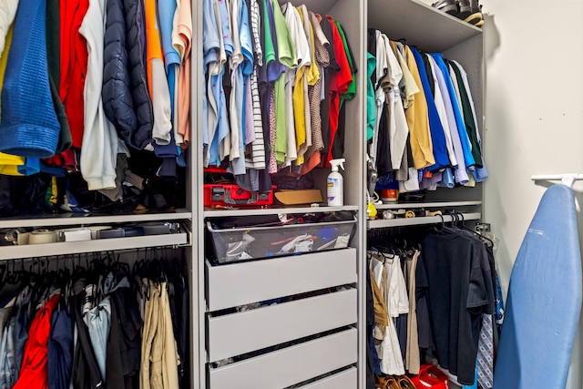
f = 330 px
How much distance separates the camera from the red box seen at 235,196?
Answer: 1694 millimeters.
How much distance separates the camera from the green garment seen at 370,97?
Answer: 1834 millimeters.
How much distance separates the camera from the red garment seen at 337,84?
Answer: 1773 millimeters.
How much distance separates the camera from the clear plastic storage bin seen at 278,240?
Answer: 1528 millimeters.
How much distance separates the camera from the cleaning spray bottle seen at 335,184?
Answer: 1725 millimeters.
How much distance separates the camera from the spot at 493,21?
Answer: 2189 millimeters.
